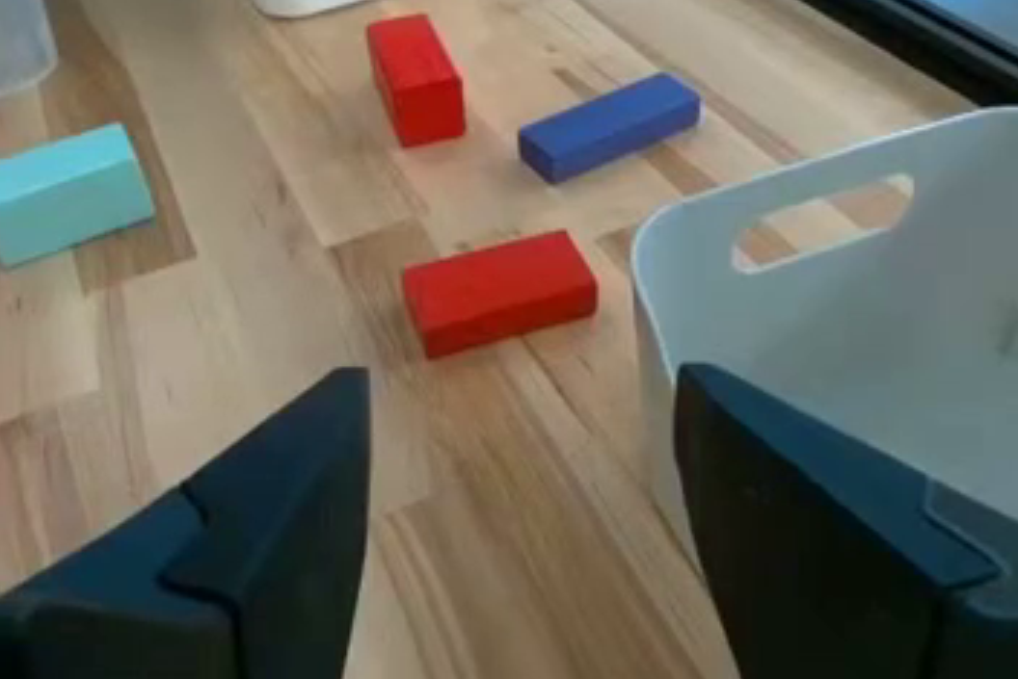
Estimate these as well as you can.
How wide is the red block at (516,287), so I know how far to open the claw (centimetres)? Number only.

3.0

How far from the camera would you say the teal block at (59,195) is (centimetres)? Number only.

35.0

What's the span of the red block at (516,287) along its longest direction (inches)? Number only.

2.4

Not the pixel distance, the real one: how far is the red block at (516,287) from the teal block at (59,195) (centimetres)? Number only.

17.6

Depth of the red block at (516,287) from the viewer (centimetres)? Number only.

31.0

